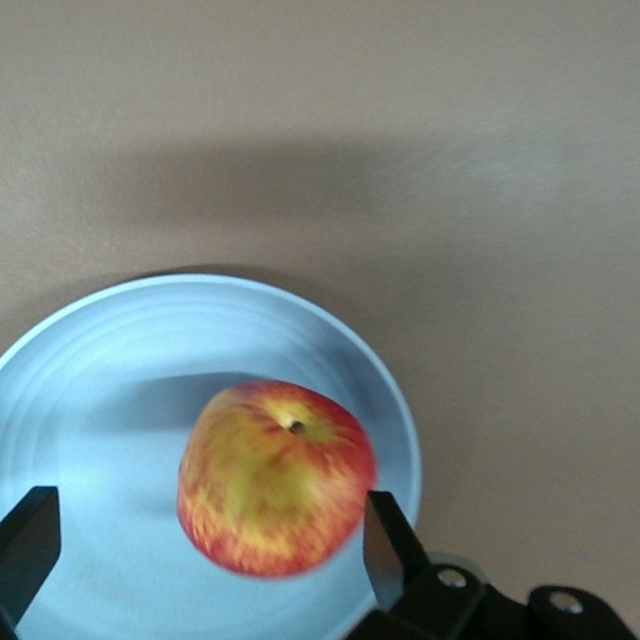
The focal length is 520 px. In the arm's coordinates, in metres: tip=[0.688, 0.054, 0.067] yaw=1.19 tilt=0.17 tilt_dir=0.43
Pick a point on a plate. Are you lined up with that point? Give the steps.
Plate: at (55, 402)
Spot straight below the gripper: (213, 521)
Error right in the image ≈ -0.060 m
Error up in the image ≈ 0.021 m
Image right, in the arm's axes = (cos(yaw), sin(yaw)) = (cos(1.19), sin(1.19)) = (0.372, 0.928)
Image up, in the arm's axes = (-sin(yaw), cos(yaw)) = (-0.928, 0.372)
Move = error right × image right + error up × image up = -0.060 × (0.372, 0.928) + 0.021 × (-0.928, 0.372) = (-0.042, -0.048) m
Target = tip + move = (0.688, 0.054) + (-0.042, -0.048) = (0.646, 0.006) m
Distance to move = √((-0.042)² + (-0.048)²) = 0.064 m
Lined up (within 0.02 m)? 0.064 ≥ 0.02, so no
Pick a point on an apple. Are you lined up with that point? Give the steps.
Apple: at (275, 475)
Spot straight below the gripper: (213, 521)
Error right in the image ≈ 0.020 m
Error up in the image ≈ 0.014 m
Image right, in the arm's axes = (cos(yaw), sin(yaw)) = (cos(1.19), sin(1.19)) = (0.372, 0.928)
Image up, in the arm's axes = (-sin(yaw), cos(yaw)) = (-0.928, 0.372)
Move = error right × image right + error up × image up = 0.020 × (0.372, 0.928) + 0.014 × (-0.928, 0.372) = (-0.006, 0.024) m
Target = tip + move = (0.688, 0.054) + (-0.006, 0.024) = (0.682, 0.078) m
Distance to move = √((-0.006)² + 0.024²) = 0.025 m
Lined up (within 0.02 m)? 0.025 ≥ 0.02, so no
